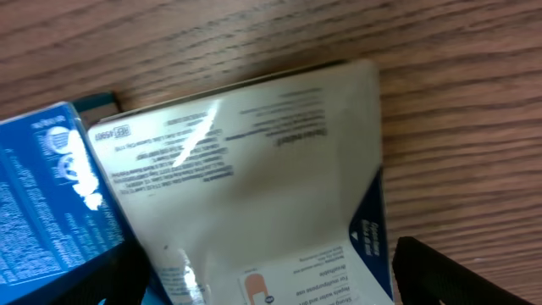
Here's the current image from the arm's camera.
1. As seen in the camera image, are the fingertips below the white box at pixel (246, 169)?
Yes.
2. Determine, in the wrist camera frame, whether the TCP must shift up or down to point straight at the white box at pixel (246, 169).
Up.
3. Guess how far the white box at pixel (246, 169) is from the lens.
7.7 centimeters.
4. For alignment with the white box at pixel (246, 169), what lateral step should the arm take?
0.6 centimeters to the left.
